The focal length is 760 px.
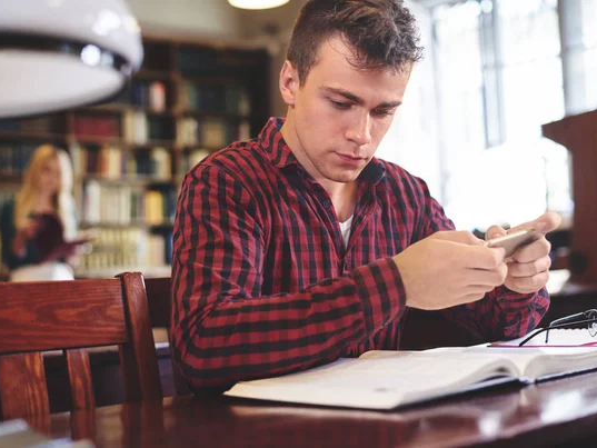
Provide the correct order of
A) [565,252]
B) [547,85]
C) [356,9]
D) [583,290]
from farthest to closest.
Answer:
[547,85]
[565,252]
[583,290]
[356,9]

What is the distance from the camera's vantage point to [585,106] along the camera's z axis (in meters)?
4.73

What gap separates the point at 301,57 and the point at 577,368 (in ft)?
2.24

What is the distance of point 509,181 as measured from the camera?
5.13m

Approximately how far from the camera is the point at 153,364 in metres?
1.12

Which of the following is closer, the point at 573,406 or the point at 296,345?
the point at 573,406

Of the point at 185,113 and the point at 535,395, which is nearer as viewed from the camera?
the point at 535,395

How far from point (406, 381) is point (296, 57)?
0.69 m

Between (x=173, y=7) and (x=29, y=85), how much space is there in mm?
4431

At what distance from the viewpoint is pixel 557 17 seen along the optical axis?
4.90m

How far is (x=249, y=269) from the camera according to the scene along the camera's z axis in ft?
3.55

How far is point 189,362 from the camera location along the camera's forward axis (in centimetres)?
98

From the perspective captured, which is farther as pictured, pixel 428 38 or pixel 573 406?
pixel 428 38

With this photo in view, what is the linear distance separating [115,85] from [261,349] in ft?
4.96

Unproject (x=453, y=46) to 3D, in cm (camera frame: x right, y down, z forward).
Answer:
(115, -132, 562)

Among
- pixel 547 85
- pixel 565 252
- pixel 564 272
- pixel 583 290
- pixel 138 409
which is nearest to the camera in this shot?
pixel 138 409

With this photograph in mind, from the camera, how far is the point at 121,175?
5991 mm

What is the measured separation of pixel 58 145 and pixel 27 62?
12.5 feet

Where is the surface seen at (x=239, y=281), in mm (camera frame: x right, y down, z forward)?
(-82, 81, 1059)

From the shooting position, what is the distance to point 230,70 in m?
6.60

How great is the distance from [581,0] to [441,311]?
3.97 metres

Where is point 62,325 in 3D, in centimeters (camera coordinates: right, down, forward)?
(-32, 14, 104)

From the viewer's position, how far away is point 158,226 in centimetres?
620
